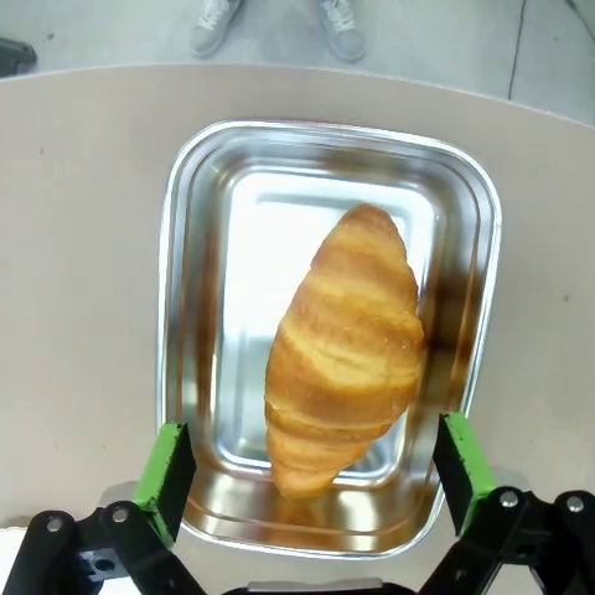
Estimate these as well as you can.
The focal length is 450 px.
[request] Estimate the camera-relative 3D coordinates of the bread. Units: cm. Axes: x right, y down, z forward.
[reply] 2.1, 1.7, 17.5
